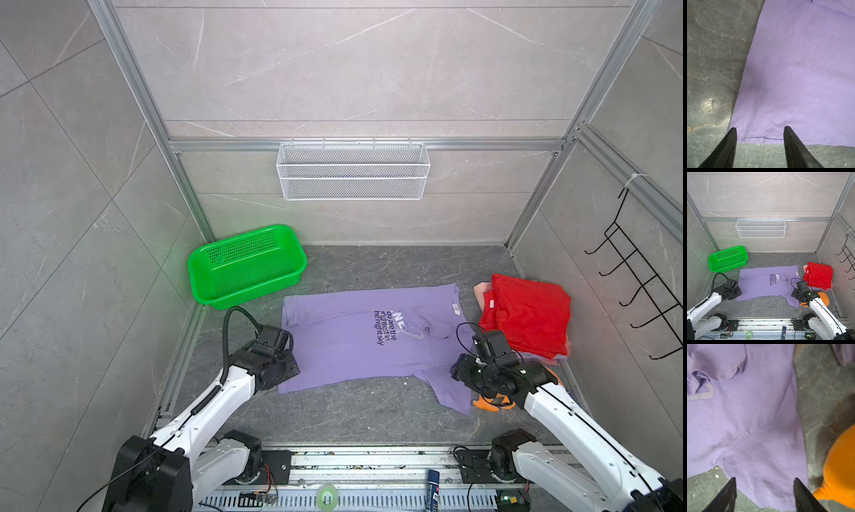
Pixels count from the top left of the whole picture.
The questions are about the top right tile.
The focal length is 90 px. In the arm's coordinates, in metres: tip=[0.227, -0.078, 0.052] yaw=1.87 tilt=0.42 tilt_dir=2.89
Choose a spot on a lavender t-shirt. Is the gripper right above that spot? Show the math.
Lavender t-shirt: at (815, 72)
Going straight down, the gripper lands at: (752, 114)
Error right in the image ~ 0.100 m
Error up in the image ~ 0.056 m
Image right, in the arm's axes = (cos(yaw), sin(yaw)) = (cos(1.87), sin(1.87)) = (-0.295, 0.956)
Image up, in the arm's axes = (-sin(yaw), cos(yaw)) = (-0.956, -0.295)
Move = error right * image right + error up * image up = 0.100 * (-0.295, 0.956) + 0.056 * (-0.956, -0.295) = (-0.083, 0.079) m
Goal = tip + move = (0.227, -0.078) + (-0.083, 0.079) = (0.144, 0.001) m
Length of the move = sqrt((-0.083)**2 + 0.079**2) = 0.115 m
Lined up (within 0.02 m)? 0.115 >= 0.02, so no
